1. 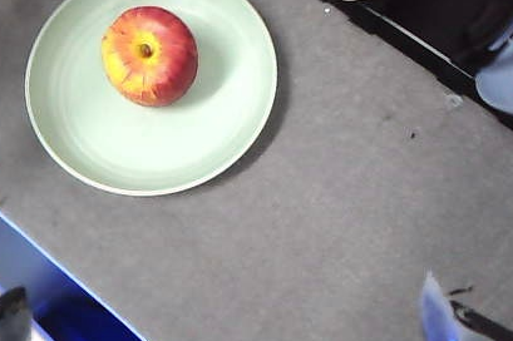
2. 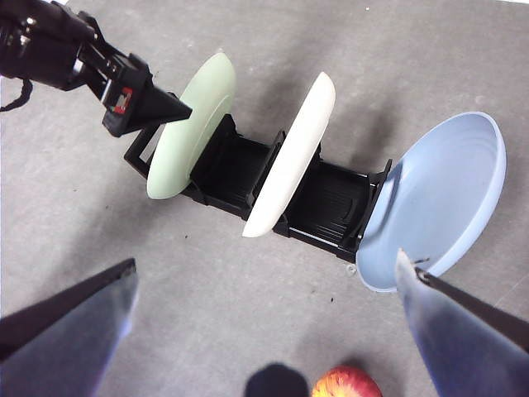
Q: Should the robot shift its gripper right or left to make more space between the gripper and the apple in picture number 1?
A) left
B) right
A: B
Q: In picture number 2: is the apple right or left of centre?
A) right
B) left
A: A
